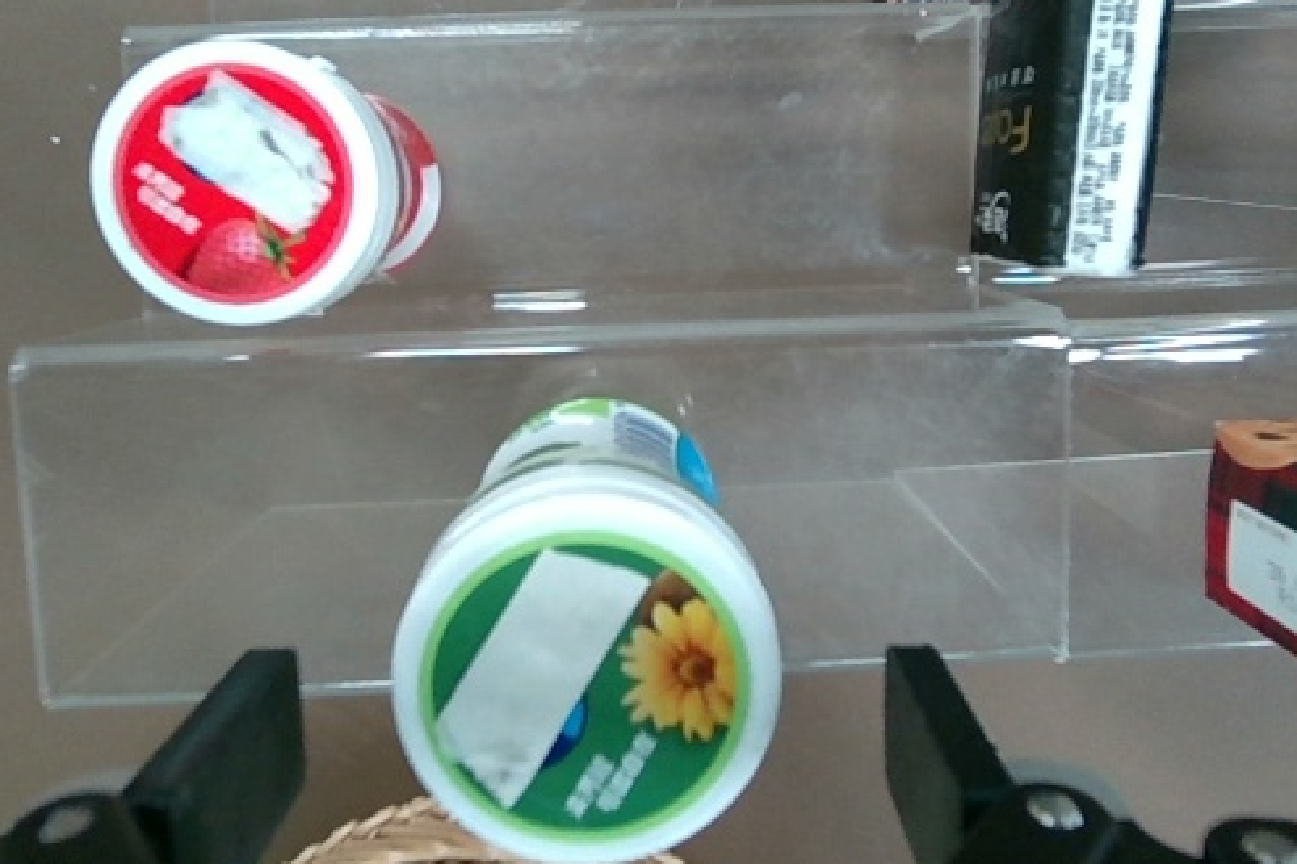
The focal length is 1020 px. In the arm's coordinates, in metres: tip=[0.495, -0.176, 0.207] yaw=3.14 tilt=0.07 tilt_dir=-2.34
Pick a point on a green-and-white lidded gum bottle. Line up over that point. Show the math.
Green-and-white lidded gum bottle: pixel (584, 665)
Where the gripper would land: (597, 661)
Offset right in the image ≈ -0.001 m
Offset up in the image ≈ 0.006 m
Image right, in the arm's axes = (cos(yaw), sin(yaw)) = (cos(3.14), sin(3.14)) = (-1.000, 0.002)
Image up, in the arm's axes = (-sin(yaw), cos(yaw)) = (-0.002, -1.000)
Move = offset right × image right + offset up × image up = -0.001 × (-1.000, 0.002) + 0.006 × (-0.002, -1.000) = (0.001, -0.006) m
Target = tip + move = (0.495, -0.176) + (0.001, -0.006) = (0.496, -0.182) m
Distance to move = √(0.001² + (-0.006)²) = 0.006 m
Lined up before the move (within 0.02 m)? 0.006 < 0.02, so yes
